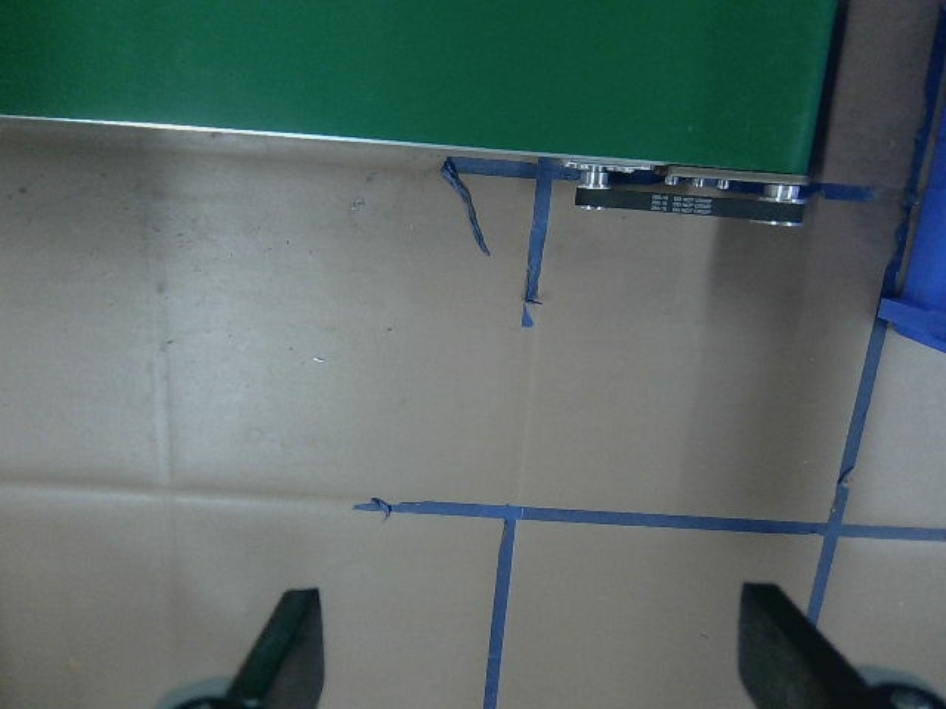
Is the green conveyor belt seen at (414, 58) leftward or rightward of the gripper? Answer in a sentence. In the photo, the green conveyor belt seen at (414, 58) is found to the left of the gripper.
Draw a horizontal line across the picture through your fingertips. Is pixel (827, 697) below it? Yes.
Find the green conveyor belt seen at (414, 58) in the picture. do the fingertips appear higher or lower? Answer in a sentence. In the picture, the fingertips appear lower than the green conveyor belt seen at (414, 58).
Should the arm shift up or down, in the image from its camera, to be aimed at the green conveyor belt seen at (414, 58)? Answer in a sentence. For the fingers to point right at the green conveyor belt seen at (414, 58), the wrist-cam view says move up.
